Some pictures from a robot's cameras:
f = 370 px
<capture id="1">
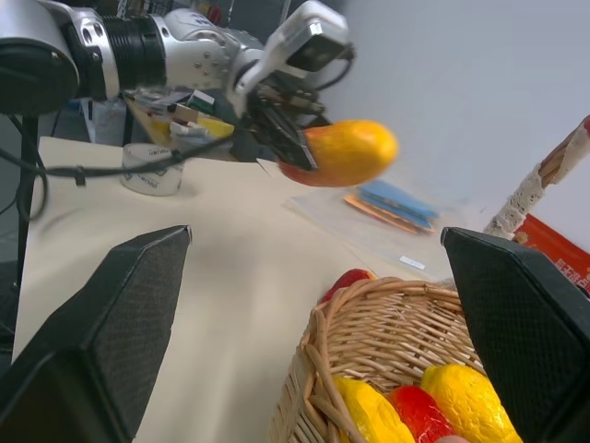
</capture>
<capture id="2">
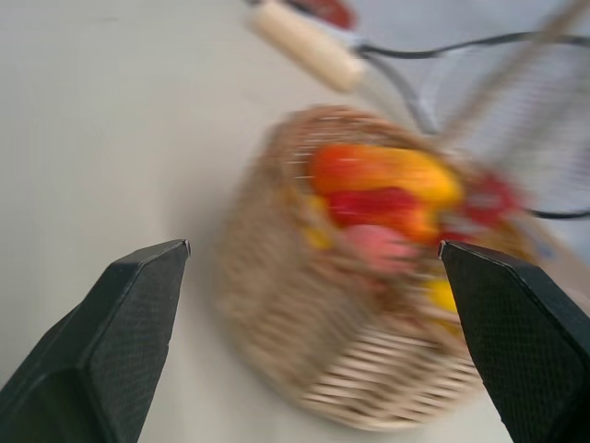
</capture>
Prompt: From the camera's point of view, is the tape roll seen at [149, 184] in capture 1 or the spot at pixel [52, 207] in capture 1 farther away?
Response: That's the tape roll seen at [149, 184] in capture 1.

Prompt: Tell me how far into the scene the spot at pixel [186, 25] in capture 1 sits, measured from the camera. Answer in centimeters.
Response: Estimated at 28.9 cm.

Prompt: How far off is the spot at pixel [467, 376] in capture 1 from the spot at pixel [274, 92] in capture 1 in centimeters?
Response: Best guess: 25.5 cm.

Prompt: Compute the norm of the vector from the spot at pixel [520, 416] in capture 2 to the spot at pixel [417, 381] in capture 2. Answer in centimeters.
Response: Straight line: 10.6 cm.

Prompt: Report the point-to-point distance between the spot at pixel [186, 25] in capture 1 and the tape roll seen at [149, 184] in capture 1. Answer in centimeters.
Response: Looks like 24.0 cm.

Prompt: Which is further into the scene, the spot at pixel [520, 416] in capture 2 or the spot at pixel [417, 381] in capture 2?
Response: I'd go with the spot at pixel [417, 381] in capture 2.

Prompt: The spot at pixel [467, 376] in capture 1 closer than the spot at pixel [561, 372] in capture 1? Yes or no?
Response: no

